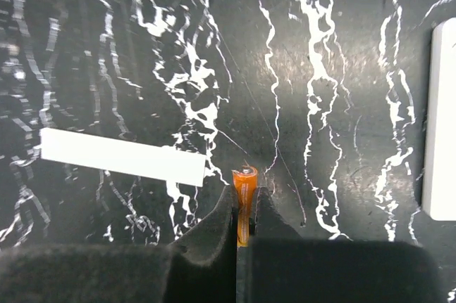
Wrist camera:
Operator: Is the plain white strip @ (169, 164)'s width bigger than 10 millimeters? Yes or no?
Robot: Yes.
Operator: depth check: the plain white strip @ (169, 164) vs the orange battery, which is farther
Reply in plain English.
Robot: The plain white strip is the more distant one.
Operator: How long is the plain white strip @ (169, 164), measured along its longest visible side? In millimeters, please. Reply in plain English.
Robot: Probably 154 millimeters.
